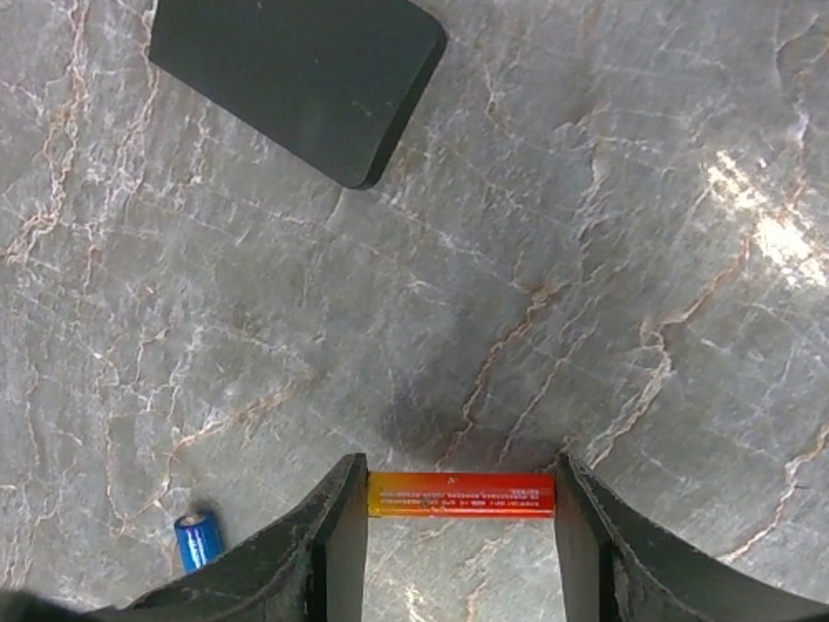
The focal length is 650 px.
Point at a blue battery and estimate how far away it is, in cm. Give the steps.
Location: (198, 529)
Edges: (178, 545), (220, 535)
Span in the image = sqrt((220 - 178)^2 + (545 - 535)^2) = 43 px
True span ≈ 1.1 cm
Depth = focal length * true span / span in the image = 650 * 1.1 / 43 = 16.6 cm
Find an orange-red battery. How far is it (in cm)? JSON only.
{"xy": [397, 493], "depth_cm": 14.7}
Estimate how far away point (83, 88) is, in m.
0.150
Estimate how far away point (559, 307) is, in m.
0.142
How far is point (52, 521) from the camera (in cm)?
19.1
